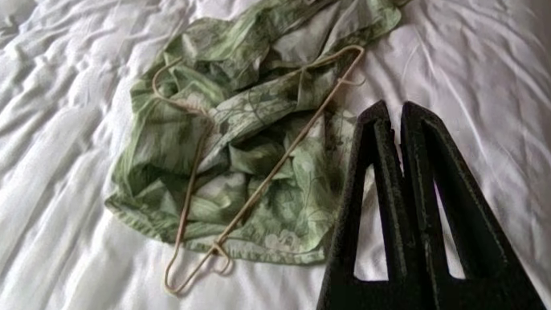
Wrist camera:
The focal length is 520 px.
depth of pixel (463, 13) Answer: 802 mm
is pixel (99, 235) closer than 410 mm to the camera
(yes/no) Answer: no
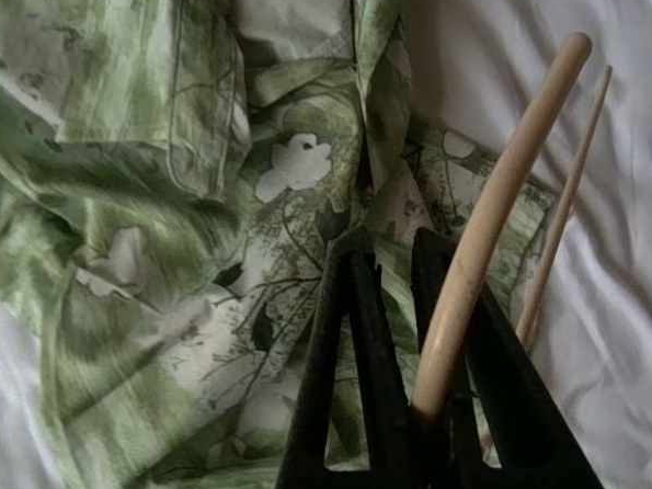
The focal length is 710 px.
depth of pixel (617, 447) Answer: 481 mm
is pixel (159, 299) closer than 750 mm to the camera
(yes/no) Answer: yes
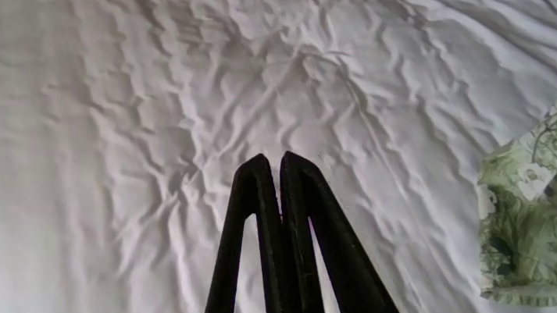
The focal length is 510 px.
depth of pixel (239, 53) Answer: 784 mm
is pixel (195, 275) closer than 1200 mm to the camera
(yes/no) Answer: yes
